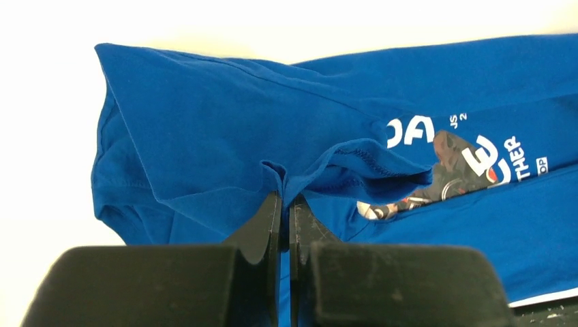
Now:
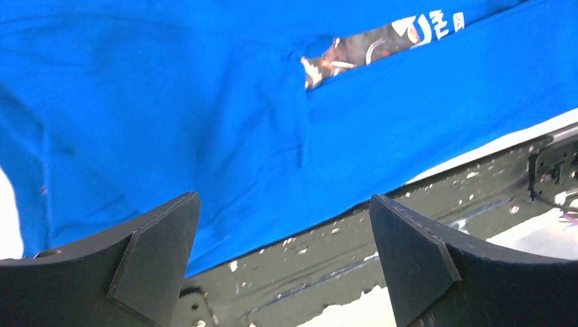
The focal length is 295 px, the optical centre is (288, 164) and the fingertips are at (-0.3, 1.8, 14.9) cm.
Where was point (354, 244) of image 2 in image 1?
out of view
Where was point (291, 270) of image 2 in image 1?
out of view
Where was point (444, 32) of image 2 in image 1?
[525, 174]
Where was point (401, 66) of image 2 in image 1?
[477, 204]
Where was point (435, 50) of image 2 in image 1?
[513, 191]
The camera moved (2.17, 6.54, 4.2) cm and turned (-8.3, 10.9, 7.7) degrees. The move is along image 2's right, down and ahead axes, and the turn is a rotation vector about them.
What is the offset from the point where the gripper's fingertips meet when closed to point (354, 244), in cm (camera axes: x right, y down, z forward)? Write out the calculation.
Same point in image 1: out of view, so can't triangulate
Depth ≈ 31.1 cm
Right of the camera ≈ 6.9 cm
Down from the camera ≈ 8.6 cm
From the fingertips = (right, down, depth) − fingertips = (6.9, 8.6, 31.1) − (-0.3, 1.8, 14.9) = (7.2, 6.8, 16.2) cm
Is that point where the fingertips would close? no
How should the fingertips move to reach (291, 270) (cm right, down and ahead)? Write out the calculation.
Same point in image 1: out of view, so can't triangulate
Depth ≈ 29.5 cm
Right of the camera = (x − centre x) × depth ÷ focal length = (291 − 288) × 29.5 ÷ 295 = 0.3 cm
Down from the camera = (y − centre y) × depth ÷ focal length = (270 − 164) × 29.5 ÷ 295 = 10.6 cm
From the fingertips = (right, down, depth) − fingertips = (0.3, 10.6, 29.5) − (-0.3, 1.8, 14.9) = (0.6, 8.8, 14.6) cm
Is that point where the fingertips would close? no
